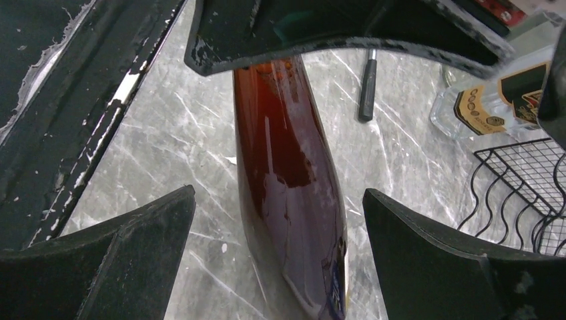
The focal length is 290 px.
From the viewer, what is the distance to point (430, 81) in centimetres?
42.5

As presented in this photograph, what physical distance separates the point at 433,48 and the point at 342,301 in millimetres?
178

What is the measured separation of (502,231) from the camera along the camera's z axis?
0.44 meters

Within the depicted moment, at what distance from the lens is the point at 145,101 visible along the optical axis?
27.6cm

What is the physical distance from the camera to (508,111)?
328 millimetres

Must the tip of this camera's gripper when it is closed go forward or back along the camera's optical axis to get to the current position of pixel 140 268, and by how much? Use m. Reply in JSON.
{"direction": "back", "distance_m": 0.052}

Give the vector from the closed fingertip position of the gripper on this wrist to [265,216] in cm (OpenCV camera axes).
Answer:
(-0.7, 1.4, 1.6)

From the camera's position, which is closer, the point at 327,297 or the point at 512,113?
the point at 327,297

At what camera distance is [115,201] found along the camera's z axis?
0.839 feet

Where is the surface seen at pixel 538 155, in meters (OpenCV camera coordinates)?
(0.434, -0.005, 0.497)

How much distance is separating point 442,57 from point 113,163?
270 millimetres

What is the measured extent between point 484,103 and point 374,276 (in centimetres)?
24.5

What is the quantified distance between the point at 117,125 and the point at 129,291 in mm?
215

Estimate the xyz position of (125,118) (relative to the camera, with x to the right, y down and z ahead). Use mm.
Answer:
(-151, -37, 267)

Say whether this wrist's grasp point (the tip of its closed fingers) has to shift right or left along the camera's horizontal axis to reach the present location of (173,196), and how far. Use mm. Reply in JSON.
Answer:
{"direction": "left", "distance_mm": 45}

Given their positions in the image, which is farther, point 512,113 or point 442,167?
point 442,167

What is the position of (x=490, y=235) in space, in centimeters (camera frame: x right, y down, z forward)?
(30.2, 11.4, 42.7)

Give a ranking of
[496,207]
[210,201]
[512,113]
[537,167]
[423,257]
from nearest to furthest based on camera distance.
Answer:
[423,257] → [210,201] → [512,113] → [496,207] → [537,167]

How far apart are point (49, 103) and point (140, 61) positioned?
0.08m

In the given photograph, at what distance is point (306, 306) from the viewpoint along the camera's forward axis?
191 millimetres

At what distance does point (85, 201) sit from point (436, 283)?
27.5 centimetres

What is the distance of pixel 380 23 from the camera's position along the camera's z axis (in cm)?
8.9

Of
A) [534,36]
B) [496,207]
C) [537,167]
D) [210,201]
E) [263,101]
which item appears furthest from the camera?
[537,167]

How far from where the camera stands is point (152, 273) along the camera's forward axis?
0.348 ft

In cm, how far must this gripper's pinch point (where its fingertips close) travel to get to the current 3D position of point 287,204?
1.3

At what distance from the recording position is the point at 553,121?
0.12 m
